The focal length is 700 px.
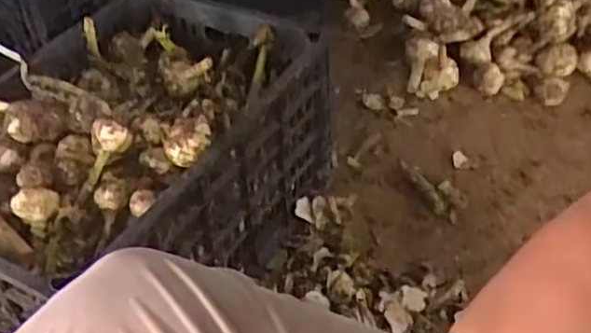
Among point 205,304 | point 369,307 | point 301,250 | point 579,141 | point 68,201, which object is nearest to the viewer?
point 205,304

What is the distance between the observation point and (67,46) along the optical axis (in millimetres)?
863

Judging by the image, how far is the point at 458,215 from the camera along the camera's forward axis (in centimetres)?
95.2

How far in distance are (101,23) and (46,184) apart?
0.368m

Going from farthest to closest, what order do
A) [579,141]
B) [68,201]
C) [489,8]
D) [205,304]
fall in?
[489,8] → [579,141] → [68,201] → [205,304]

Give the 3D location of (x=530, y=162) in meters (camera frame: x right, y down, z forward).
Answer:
(0.338, -0.004, 1.031)

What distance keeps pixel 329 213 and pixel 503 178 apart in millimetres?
269

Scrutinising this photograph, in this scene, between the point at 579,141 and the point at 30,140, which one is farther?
the point at 579,141

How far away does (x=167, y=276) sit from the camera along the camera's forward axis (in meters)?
0.474

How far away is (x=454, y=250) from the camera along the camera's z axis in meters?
0.944

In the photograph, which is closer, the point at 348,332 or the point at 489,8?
the point at 348,332

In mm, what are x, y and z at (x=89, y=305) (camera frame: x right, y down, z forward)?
(-141, 95, 467)

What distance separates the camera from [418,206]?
0.971 metres

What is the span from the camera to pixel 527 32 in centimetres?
117.1

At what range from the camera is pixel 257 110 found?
0.764m

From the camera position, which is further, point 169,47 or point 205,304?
point 169,47

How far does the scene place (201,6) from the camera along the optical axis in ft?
2.843

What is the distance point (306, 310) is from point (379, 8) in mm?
912

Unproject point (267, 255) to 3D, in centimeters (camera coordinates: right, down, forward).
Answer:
(-3.6, 11.0, 86.2)

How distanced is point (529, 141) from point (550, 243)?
754 millimetres

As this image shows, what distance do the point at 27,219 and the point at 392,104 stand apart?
0.636m

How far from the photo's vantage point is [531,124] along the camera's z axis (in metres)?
1.102

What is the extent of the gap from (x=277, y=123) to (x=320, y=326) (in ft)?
1.210
